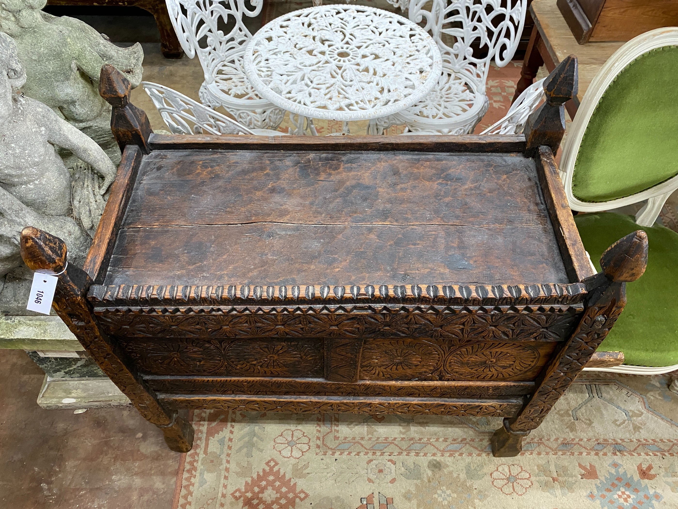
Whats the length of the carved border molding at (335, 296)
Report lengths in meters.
0.812 m
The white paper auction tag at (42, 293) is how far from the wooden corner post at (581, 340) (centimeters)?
89.4 cm
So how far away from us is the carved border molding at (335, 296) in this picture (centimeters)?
99.0 cm
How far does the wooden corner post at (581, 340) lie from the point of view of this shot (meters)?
1.053 m
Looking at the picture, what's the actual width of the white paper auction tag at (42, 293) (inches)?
1.4 in
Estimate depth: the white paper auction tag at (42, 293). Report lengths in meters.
0.932 m
